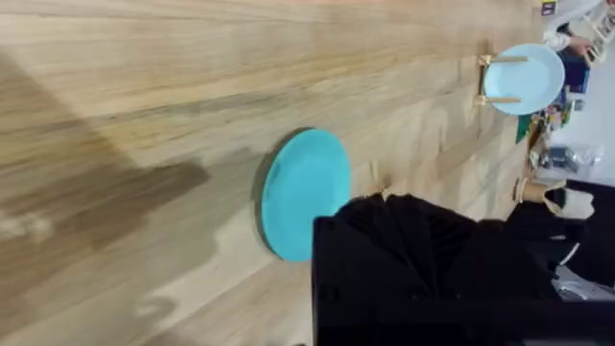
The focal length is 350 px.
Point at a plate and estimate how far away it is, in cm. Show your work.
Pixel: (306, 188)
Edge pixels: (268, 244), (337, 139)
Size in pixels = √((337 − 268)² + (244 − 139)²) = 126 px
Real size ≈ 11.0 cm
Distance = focal length × real size ÷ size in pixels = 350 × 11.0 ÷ 126 = 30.6 cm
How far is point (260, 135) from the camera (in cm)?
25.5
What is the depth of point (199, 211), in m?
0.226
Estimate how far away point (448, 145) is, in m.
0.562
